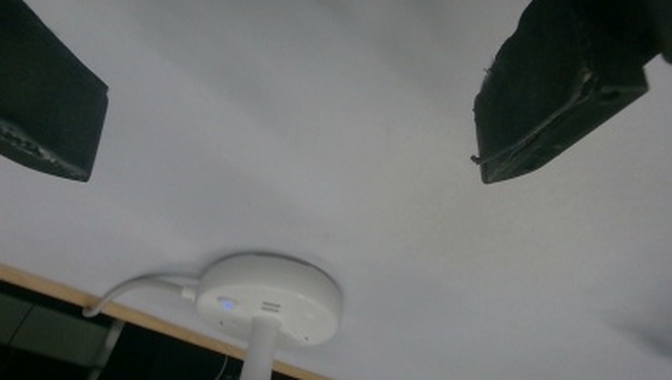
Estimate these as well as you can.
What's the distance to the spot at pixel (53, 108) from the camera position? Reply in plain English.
Along the camera's viewing axis, the spot at pixel (53, 108) is 0.074 metres out.
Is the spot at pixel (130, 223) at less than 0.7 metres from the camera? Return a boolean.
True
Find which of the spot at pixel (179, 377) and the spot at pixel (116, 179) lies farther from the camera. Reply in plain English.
Between the spot at pixel (179, 377) and the spot at pixel (116, 179), the one lying at greater depth is the spot at pixel (179, 377).
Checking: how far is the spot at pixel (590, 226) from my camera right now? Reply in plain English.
The spot at pixel (590, 226) appears at a camera distance of 0.234 metres.
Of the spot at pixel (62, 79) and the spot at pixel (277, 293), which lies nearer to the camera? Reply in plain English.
The nearer to the camera, of the spot at pixel (62, 79) and the spot at pixel (277, 293), is the spot at pixel (62, 79).
